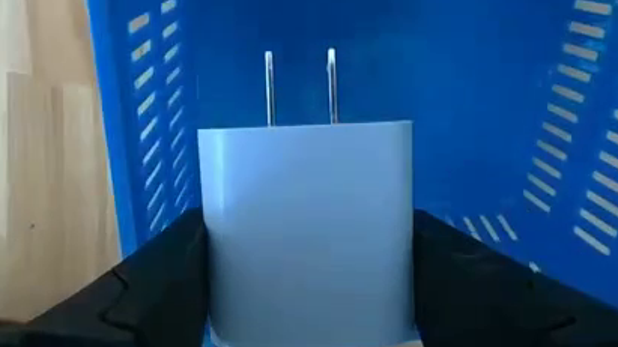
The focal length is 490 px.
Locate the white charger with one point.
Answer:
[305, 232]

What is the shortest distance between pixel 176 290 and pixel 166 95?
86 millimetres

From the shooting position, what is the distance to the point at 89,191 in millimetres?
187

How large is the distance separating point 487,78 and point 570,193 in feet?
0.165

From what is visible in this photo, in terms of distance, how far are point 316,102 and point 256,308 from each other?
0.344 feet

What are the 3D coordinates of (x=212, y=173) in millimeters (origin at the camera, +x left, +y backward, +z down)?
(18, -91, 0)

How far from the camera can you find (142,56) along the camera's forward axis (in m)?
0.124

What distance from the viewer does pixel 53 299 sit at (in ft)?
0.682

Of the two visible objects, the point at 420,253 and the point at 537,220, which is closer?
the point at 420,253

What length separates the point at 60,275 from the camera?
0.665 ft

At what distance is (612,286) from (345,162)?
0.118 m

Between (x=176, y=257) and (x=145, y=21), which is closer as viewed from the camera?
(x=176, y=257)

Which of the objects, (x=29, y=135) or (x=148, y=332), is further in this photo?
(x=29, y=135)

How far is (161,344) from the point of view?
0.066m

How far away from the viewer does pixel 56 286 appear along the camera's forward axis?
0.672 feet

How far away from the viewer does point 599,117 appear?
0.565 feet

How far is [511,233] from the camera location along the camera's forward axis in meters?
0.210

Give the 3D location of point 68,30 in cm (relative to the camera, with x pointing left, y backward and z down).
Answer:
(8.3, -15.7, -4.9)
